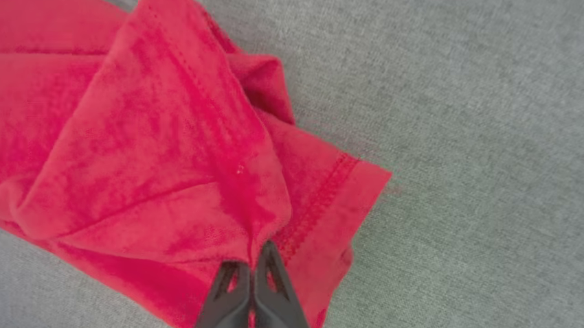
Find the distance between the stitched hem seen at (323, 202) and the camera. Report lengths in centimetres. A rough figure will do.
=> 12 centimetres.
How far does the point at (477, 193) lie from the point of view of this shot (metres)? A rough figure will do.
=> 0.14 metres.
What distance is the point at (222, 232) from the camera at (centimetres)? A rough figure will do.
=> 11 centimetres.
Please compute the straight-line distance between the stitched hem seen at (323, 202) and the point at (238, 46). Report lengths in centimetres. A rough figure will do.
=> 7 centimetres.
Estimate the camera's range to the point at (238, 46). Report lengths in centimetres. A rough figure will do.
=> 14 centimetres.
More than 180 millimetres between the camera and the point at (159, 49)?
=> No.
